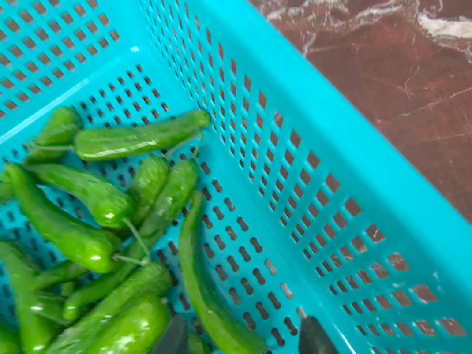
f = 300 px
[request] To move the teal basket located at column 67, row 5 toward the middle of the image, do I slide it right or left? Format: JSON
[reply] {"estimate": "right"}
[request] Measuring x from the photo's centre, increasing to the left, is the teal basket located at column 67, row 5's horizontal error negative or positive? Format: JSON
[reply] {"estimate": "positive"}
